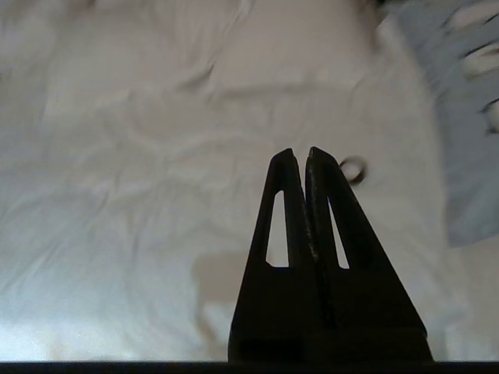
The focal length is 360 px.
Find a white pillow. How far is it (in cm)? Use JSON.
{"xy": [300, 43], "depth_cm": 88.3}
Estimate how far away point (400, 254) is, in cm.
61.0
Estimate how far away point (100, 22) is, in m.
1.11
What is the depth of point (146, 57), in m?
1.05
